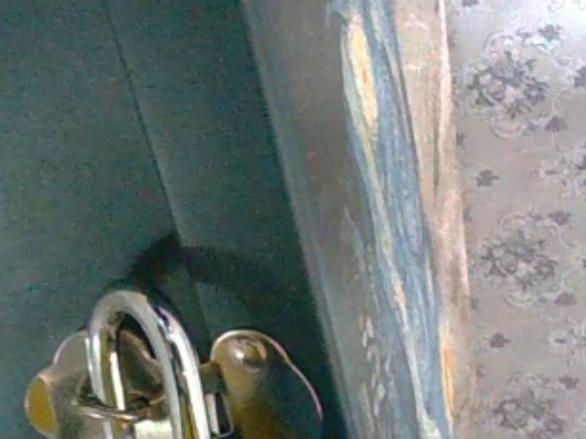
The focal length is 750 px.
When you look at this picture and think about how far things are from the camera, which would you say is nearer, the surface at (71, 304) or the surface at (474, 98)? The surface at (71, 304)
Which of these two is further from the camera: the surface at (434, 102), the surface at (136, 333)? The surface at (434, 102)
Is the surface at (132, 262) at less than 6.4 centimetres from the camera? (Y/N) N
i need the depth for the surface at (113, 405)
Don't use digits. Nine centimetres
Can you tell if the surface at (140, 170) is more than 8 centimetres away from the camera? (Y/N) Y
